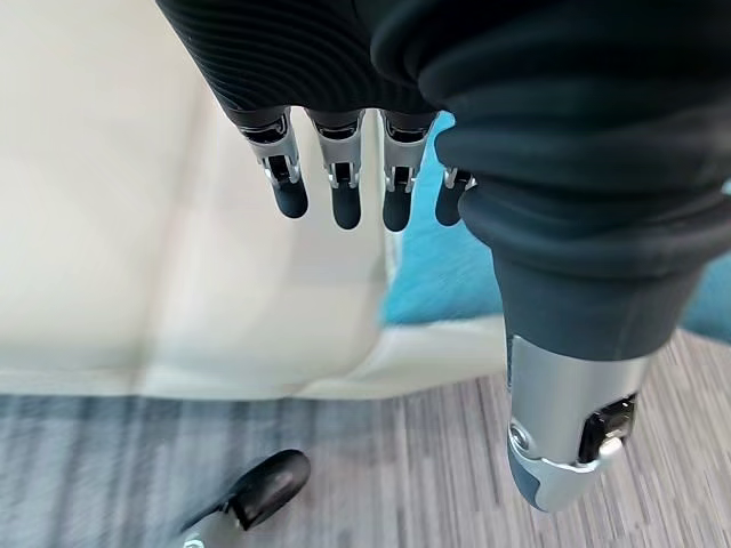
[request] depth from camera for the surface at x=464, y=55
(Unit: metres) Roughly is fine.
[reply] Around 0.05 metres.
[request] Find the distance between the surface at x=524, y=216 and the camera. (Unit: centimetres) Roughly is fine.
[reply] Around 5 centimetres.
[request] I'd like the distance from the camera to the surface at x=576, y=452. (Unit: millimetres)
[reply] It's about 72 millimetres away.
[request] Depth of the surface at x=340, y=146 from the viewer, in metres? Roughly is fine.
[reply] Roughly 0.15 metres.
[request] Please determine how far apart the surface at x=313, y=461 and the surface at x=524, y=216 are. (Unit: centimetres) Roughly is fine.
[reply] The distance is about 65 centimetres.
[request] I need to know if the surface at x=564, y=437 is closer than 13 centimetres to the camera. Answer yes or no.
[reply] yes
